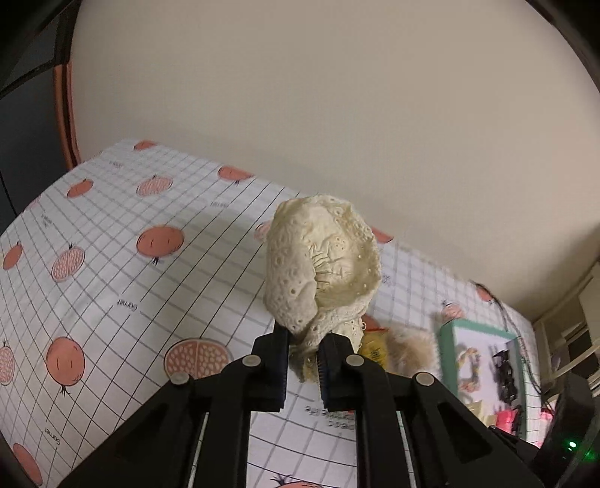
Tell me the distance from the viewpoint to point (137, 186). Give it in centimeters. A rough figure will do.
34 centimeters
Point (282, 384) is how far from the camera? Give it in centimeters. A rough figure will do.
7 centimeters
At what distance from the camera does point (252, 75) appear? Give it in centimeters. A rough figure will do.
32 centimeters
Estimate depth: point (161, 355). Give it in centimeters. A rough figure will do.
19 centimeters
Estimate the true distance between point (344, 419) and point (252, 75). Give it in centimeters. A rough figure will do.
53 centimeters
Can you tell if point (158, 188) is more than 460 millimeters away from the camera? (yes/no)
no
